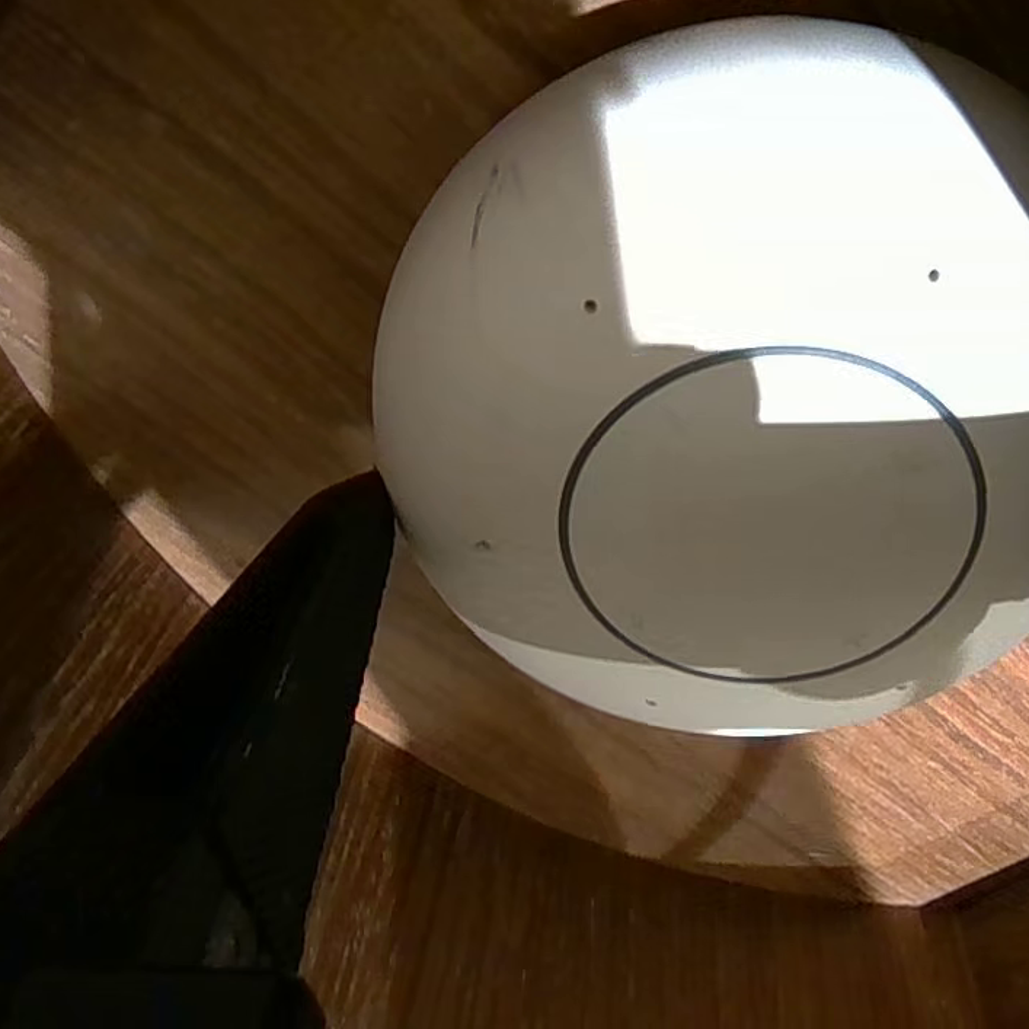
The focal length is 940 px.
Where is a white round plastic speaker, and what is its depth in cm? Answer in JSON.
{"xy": [767, 361], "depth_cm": 8.7}
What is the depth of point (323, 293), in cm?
13.9
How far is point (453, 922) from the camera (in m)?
0.190
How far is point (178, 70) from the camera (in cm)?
12.1
